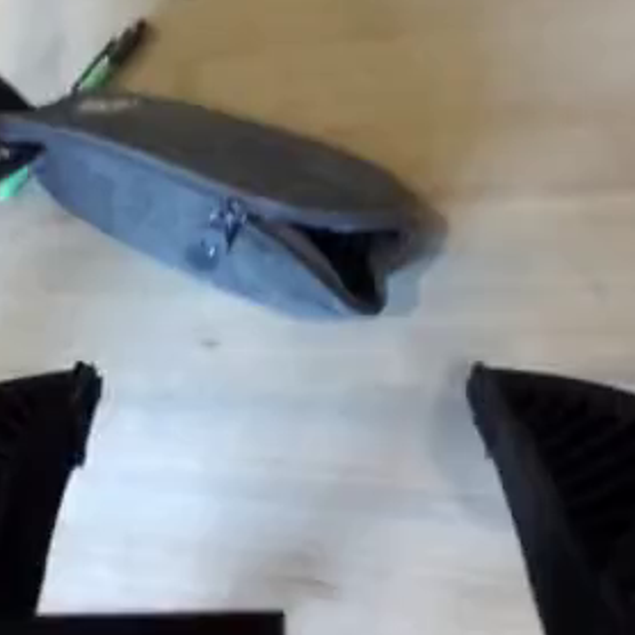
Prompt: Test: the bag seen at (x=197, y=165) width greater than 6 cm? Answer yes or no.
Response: yes

